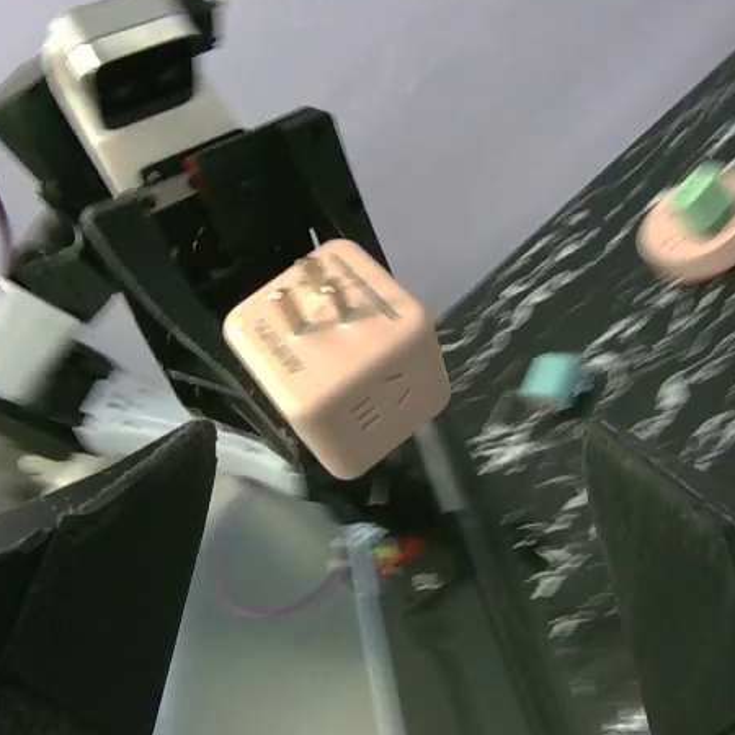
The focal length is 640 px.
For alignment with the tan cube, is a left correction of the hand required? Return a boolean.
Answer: True
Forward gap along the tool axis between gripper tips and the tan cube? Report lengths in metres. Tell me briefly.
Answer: Around 0.05 metres to go.
